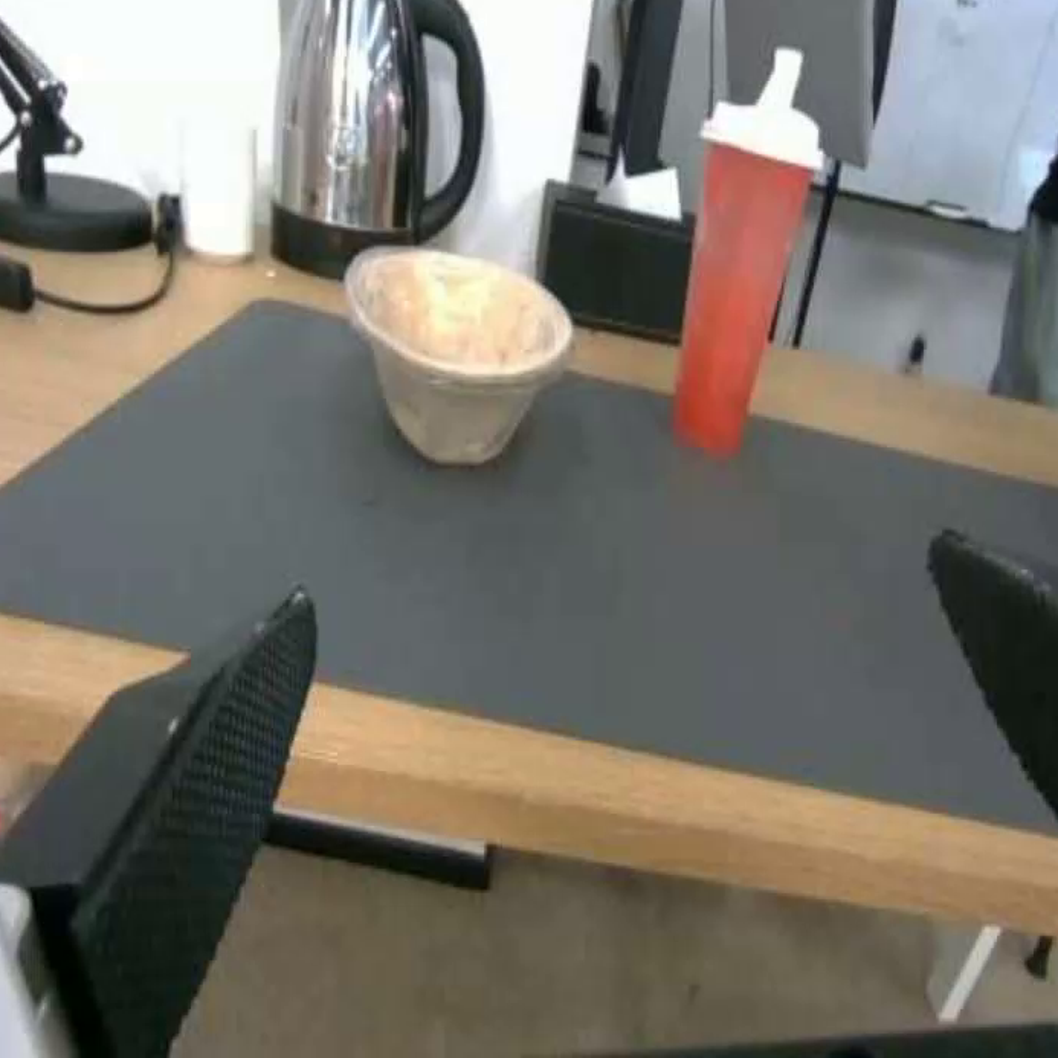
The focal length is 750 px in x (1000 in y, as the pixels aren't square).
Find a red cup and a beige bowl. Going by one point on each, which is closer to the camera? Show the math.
Red cup: pixel (753, 208), depth ≈ 51.8 cm
Beige bowl: pixel (467, 338), depth ≈ 58.1 cm
Compare the depths: 51.8 < 58.1
Closer to the camera: red cup
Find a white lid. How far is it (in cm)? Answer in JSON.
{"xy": [768, 129], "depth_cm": 50.8}
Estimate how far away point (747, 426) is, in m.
0.66
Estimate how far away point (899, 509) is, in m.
0.58
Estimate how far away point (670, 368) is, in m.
0.75
